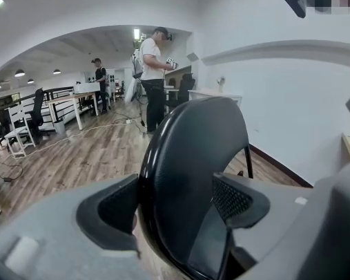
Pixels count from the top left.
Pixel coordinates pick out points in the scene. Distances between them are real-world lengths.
Euclidean distance point (83, 154) to point (91, 50) - 6.04 m.
further back: point (136, 106) or point (83, 154) - Point (136, 106).
point (252, 110) z-depth - 1.33 m.
farther of point (135, 82) and point (126, 86) - Point (126, 86).
range to point (91, 50) - 3.31 m.
depth reading for point (244, 99) - 1.41 m.
measured distance point (126, 86) to point (136, 106) - 2.03 m.
